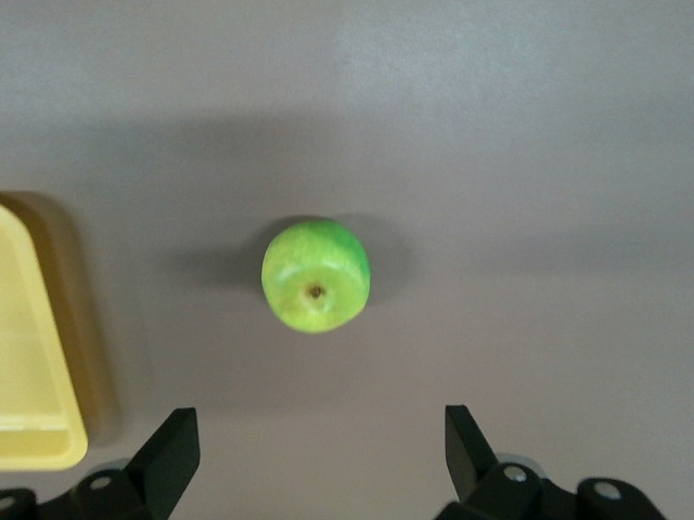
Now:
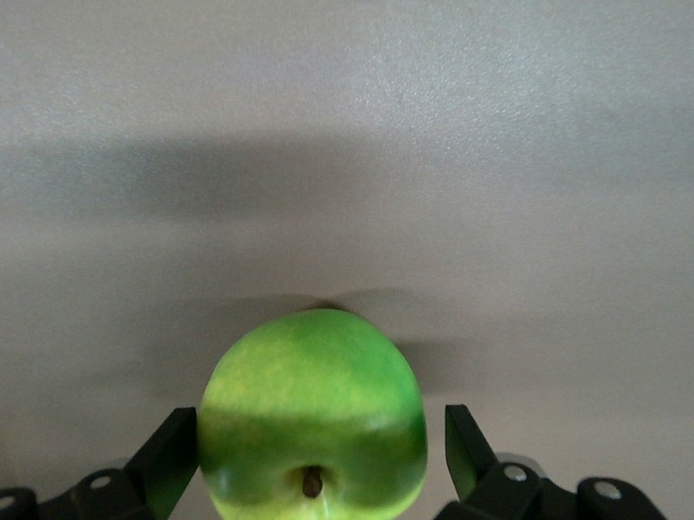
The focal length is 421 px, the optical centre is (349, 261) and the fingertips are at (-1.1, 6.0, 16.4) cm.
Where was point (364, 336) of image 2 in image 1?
[343, 231]
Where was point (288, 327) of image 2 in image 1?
[304, 225]
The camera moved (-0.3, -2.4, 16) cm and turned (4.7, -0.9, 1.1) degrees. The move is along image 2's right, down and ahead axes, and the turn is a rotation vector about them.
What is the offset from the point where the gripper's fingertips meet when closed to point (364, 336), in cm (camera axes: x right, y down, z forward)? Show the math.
Same point in image 1: (343, 231)
Lens distortion: small
Without the rotation = (343, 231) rotated by (-4.7, 0.9, -1.1) degrees = (349, 266)
Shift in y = 266 - 336 = -70 px
Pixels from centre = 266 - 261 = 5 px
Depth = (focal length · move down - pixels from centre · move ahead) / shift = (421 · (-2.4) - 5 · 16) / (-70) = (-1010.4 - 80) / (-70) = -1090.4 / (-70) = 15.6 cm
Right of the camera = (x - centre x) · depth / focal length = (364 - 349) · 15.6 / 421 = 0.6 cm
Down from the camera = (y - centre y) · depth / focal length = (336 - 261) · 15.6 / 421 = 2.8 cm
Offset = (right, down, depth) - fingertips = (0.6, 2.8, 15.6) - (-1.1, 6.0, 16.4) = (1.7, -3.2, -0.8) cm
Would closing now pinch that exact spot? no
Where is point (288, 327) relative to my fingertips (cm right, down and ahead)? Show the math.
Same point in image 1: (304, 225)
Lens distortion: small
Without the rotation = (304, 225) rotated by (-4.7, 0.9, -1.1) degrees = (310, 260)
Shift in y = 260 - 327 = -67 px
Pixels from centre = 260 - 261 = -1 px
Depth = (focal length · move down - pixels from centre · move ahead) / shift = (421 · (-2.4) - (-1) · 16) / (-67) = (-1010.4 - (-16)) / (-67) = -994.4 / (-67) = 14.8 cm
Right of the camera = (x - centre x) · depth / focal length = (288 - 349) · 14.8 / 421 = -2.1 cm
Down from the camera = (y - centre y) · depth / focal length = (327 - 261) · 14.8 / 421 = 2.3 cm
Offset = (right, down, depth) - fingertips = (-2.1, 2.3, 14.8) - (-1.1, 6.0, 16.4) = (-1.0, -3.7, -1.6) cm
Would closing now pinch that exact spot? no
